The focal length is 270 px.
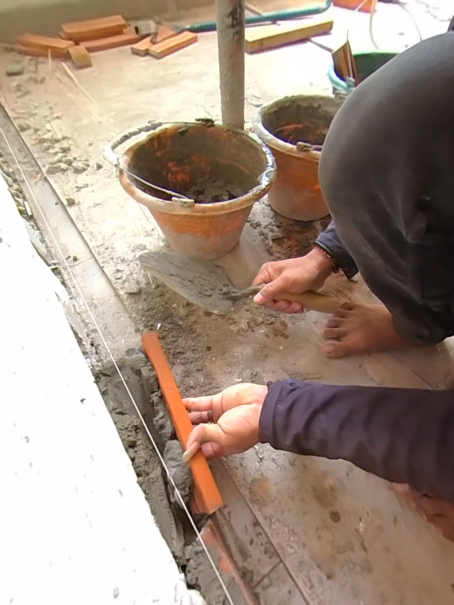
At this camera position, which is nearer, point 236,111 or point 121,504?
point 121,504

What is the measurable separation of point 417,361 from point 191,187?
543 mm

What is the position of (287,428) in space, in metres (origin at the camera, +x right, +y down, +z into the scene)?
(0.065, 0.137, 0.290)

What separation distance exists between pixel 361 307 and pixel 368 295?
0.057m

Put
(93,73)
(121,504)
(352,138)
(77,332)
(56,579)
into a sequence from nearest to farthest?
(56,579)
(352,138)
(121,504)
(77,332)
(93,73)

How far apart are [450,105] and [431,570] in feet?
1.648

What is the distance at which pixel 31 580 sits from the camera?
11.5 centimetres

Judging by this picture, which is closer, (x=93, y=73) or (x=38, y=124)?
(x=38, y=124)

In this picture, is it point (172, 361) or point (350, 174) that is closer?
point (350, 174)

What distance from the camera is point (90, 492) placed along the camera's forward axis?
7.72 inches

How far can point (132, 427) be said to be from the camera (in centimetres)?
34.2

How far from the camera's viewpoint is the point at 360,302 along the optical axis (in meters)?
0.514

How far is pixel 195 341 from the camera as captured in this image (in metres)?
0.468

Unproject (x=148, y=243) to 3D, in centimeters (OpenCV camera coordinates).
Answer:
(-16.7, -12.6, 57.2)

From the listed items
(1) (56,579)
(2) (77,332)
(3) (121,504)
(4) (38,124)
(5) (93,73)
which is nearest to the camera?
(1) (56,579)

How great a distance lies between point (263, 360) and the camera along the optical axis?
0.458 m

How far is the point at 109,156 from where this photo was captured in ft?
1.355

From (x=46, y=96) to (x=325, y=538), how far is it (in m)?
1.207

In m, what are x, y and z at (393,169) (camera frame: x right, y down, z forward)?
(0.111, -0.089, 0.178)

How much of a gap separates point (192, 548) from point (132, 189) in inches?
18.55

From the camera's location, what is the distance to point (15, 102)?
0.786 m

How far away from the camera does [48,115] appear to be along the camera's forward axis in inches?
29.57

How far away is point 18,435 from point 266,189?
1.347ft
